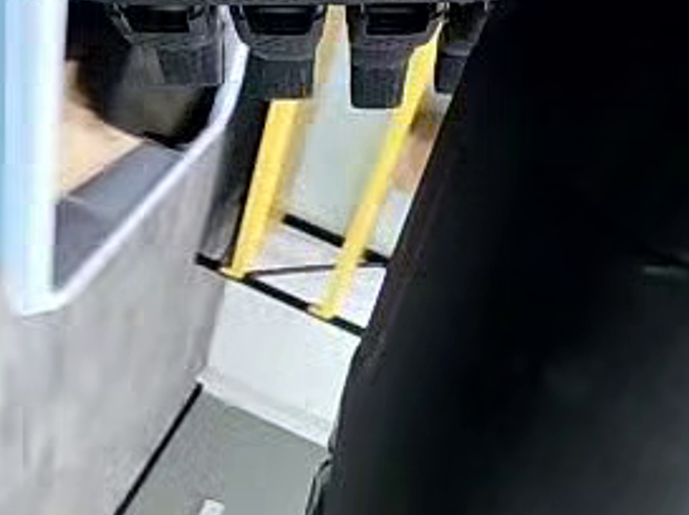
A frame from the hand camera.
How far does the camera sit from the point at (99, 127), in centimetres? 67.4 cm
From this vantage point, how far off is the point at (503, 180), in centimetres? 6.6 cm
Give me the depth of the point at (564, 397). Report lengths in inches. 2.7 in
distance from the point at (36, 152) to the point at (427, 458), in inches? 19.5 in
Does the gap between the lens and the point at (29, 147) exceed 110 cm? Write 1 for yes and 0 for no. 0
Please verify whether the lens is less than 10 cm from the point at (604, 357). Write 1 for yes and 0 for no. 1
